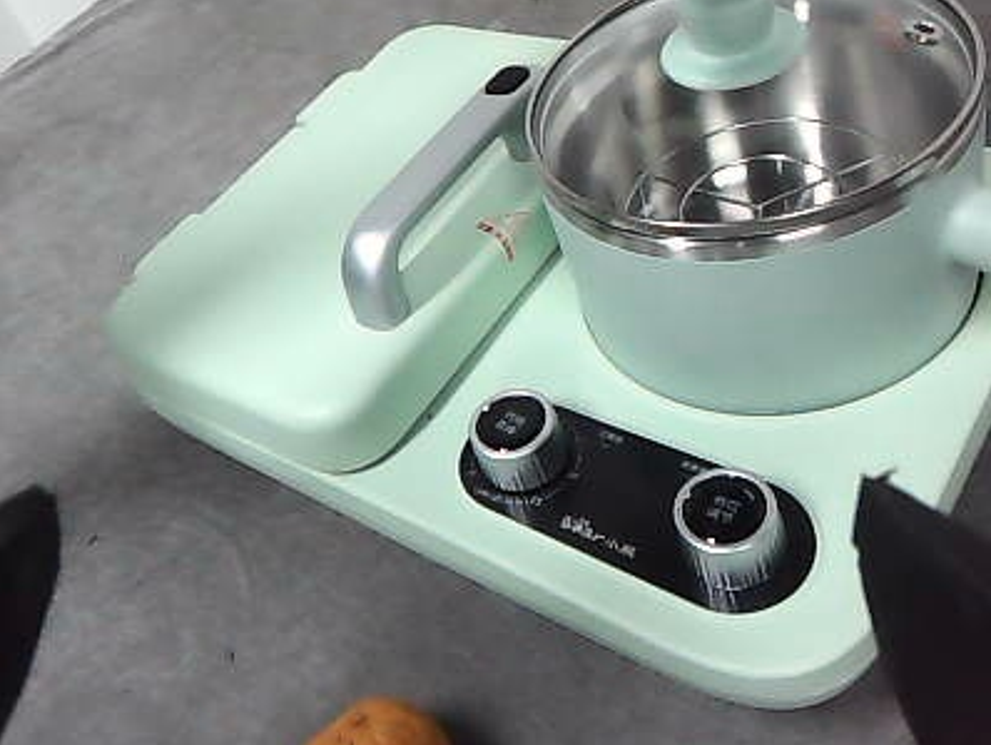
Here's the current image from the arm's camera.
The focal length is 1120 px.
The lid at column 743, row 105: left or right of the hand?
I'm going with right.
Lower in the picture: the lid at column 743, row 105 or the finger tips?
In the picture, the finger tips appear lower than the lid at column 743, row 105.
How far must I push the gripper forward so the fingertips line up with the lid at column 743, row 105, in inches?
11.1 in more.
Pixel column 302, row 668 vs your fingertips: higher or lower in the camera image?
Pixel column 302, row 668 is lower in the camera image.
